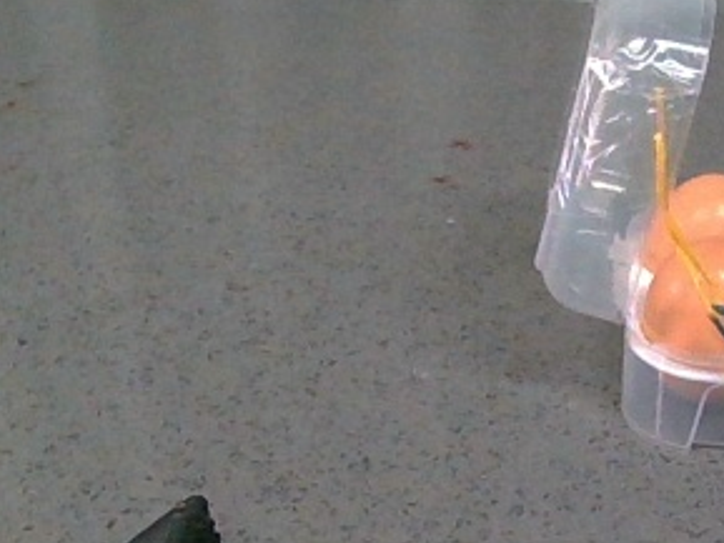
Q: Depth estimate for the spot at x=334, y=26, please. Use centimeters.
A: approx. 70.7 centimetres
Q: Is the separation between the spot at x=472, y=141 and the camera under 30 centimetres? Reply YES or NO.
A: NO
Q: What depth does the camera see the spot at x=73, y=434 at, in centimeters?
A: approx. 32.6 centimetres
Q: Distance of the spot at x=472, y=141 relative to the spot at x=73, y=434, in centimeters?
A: approx. 26.9 centimetres
